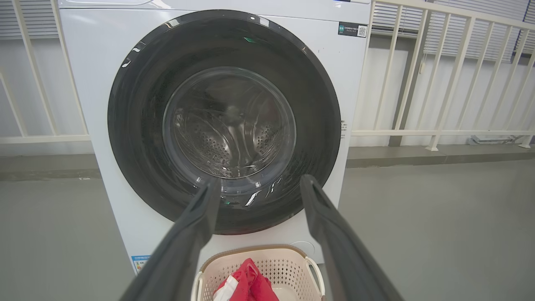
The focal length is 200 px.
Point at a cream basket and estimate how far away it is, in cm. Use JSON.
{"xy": [281, 260], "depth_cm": 56.8}
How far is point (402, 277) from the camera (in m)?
0.610
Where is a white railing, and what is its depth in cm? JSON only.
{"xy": [493, 108], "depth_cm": 152.6}
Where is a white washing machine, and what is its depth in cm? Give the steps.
Position in the image: (216, 80)
Opposite edges: (91, 135), (349, 135)
Size in pixels = 349 − 91 = 258 px
Physical size ≈ 57.1 cm
Distance from the camera = focal length × physical size ÷ size in pixels = 200 × 57.1 ÷ 258 = 44.3 cm
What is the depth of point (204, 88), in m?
0.432
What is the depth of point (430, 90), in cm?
141.1
